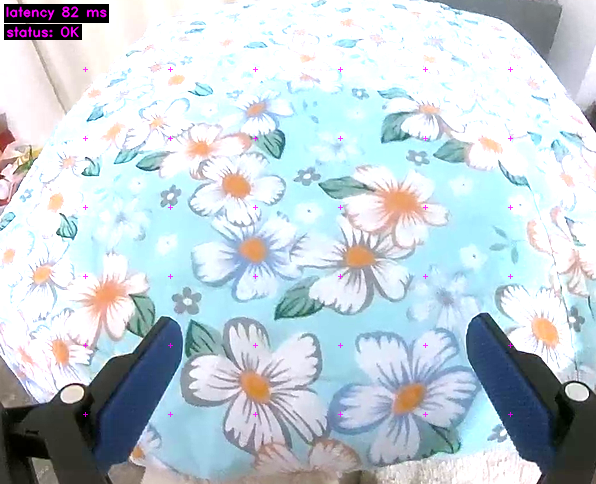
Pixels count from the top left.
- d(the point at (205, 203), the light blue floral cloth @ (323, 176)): 84 mm
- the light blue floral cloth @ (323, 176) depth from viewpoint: 247 mm
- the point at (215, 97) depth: 324 mm
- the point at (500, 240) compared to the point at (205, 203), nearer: The point at (500, 240)
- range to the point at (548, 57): 1135 mm
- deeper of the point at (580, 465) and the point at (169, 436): The point at (169, 436)
